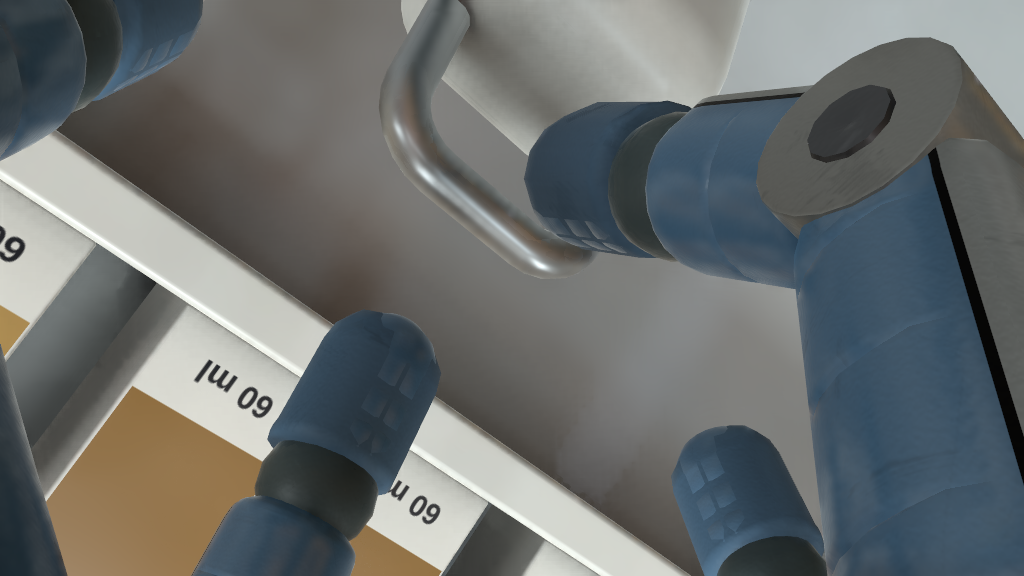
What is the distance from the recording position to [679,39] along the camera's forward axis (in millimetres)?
178

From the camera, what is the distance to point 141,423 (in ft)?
0.71

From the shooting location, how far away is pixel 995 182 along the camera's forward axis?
0.240 ft

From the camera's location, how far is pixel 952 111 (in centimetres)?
7.8

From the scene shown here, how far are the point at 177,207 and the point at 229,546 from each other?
0.19 meters

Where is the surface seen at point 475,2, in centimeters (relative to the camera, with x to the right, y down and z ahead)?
(-0.7, -5.2, 17.5)

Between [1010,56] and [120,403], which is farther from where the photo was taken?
[1010,56]

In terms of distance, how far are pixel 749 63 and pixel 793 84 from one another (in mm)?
25

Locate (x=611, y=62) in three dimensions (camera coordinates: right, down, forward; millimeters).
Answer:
(18, -42, 177)

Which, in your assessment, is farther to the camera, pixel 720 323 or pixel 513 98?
pixel 720 323

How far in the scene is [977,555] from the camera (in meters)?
0.05

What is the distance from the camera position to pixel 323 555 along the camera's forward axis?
14.0 cm

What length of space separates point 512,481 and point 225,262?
0.09 m

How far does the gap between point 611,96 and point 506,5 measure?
0.086ft

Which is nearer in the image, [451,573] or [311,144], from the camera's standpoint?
[451,573]

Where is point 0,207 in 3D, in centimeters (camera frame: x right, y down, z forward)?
(-10.7, -1.7, 20.0)

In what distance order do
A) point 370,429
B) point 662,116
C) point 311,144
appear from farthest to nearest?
point 311,144 → point 370,429 → point 662,116

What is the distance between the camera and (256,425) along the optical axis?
0.756ft

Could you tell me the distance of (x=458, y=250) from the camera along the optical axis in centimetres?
35.0

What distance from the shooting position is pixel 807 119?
0.304ft

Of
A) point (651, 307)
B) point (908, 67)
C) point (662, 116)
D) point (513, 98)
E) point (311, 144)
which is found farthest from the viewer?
point (651, 307)

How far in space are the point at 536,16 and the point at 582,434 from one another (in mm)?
237

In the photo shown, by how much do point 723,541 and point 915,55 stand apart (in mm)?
101
